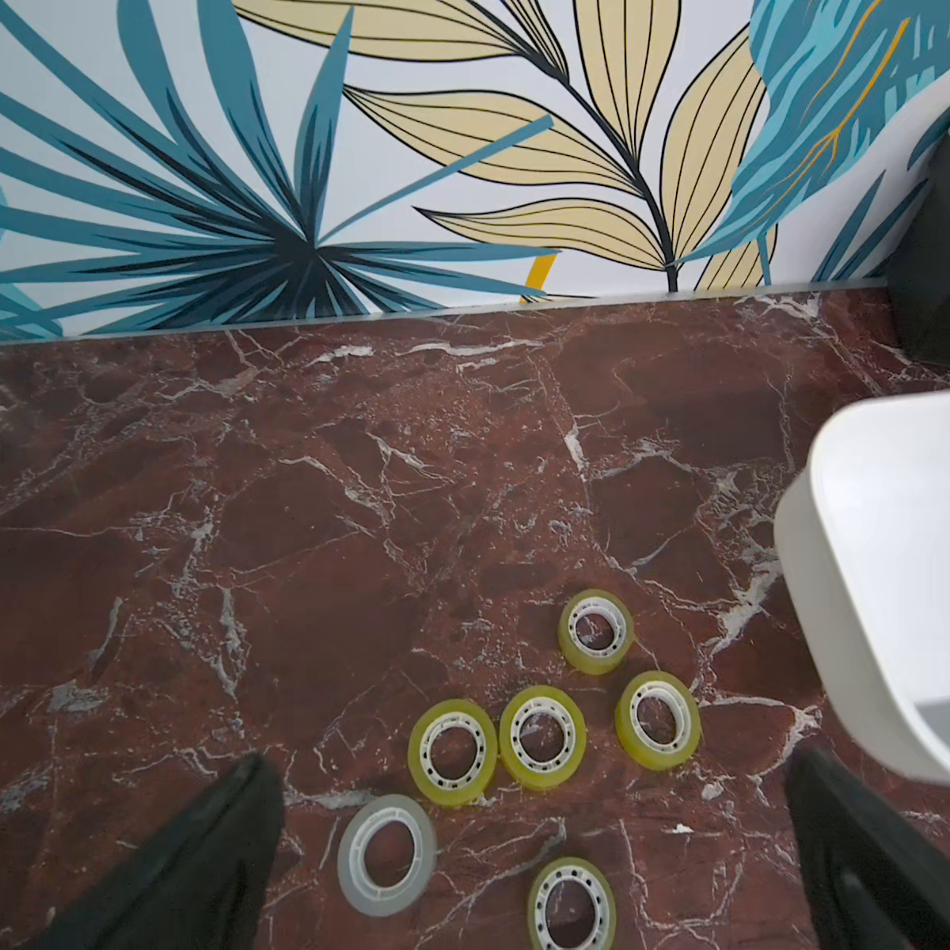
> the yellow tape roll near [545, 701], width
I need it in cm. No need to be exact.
Best guess: 5 cm.
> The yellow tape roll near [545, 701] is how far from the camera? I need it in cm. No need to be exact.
Around 30 cm.
